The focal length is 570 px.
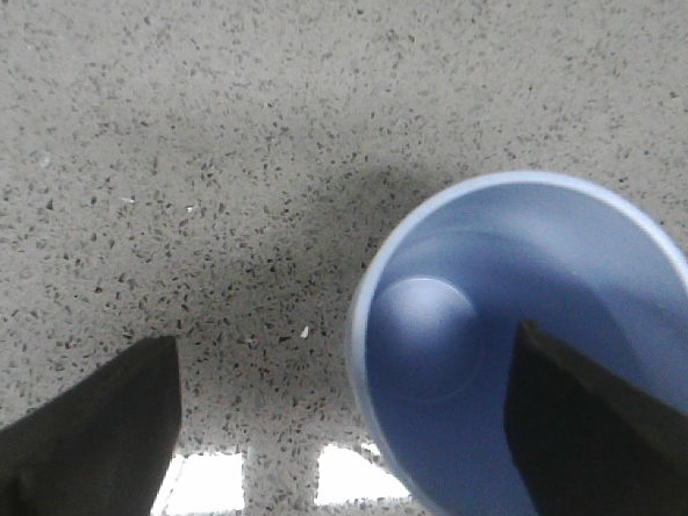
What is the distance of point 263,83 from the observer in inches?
9.11

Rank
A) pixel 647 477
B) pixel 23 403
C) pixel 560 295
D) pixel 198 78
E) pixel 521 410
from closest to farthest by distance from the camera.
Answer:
1. pixel 647 477
2. pixel 521 410
3. pixel 560 295
4. pixel 23 403
5. pixel 198 78

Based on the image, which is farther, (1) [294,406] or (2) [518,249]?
(1) [294,406]

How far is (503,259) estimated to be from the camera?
0.19m

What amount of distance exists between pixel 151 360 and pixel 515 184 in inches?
3.28

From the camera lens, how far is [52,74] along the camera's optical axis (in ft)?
0.73

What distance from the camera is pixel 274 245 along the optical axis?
22.3 cm

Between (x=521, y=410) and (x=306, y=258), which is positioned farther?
(x=306, y=258)

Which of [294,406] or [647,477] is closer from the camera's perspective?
[647,477]

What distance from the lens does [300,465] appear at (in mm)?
214

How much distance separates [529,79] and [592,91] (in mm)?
28

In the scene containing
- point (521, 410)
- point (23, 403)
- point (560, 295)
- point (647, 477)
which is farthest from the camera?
point (23, 403)

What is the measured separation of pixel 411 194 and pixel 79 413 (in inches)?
6.75

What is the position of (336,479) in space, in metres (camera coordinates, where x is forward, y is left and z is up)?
(0.215, 0.003, -0.082)

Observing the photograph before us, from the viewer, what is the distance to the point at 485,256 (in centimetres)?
19.3

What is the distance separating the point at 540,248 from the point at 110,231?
6.09 inches

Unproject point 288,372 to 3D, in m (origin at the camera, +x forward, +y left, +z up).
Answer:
(0.218, 0.021, -0.043)

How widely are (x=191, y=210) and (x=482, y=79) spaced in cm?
13.3

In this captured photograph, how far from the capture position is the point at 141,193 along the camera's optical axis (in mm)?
220

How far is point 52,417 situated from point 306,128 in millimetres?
171

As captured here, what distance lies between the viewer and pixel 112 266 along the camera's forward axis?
0.709 ft

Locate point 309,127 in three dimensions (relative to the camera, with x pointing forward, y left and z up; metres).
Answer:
(0.231, 0.014, 0.053)

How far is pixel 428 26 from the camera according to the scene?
0.24 m
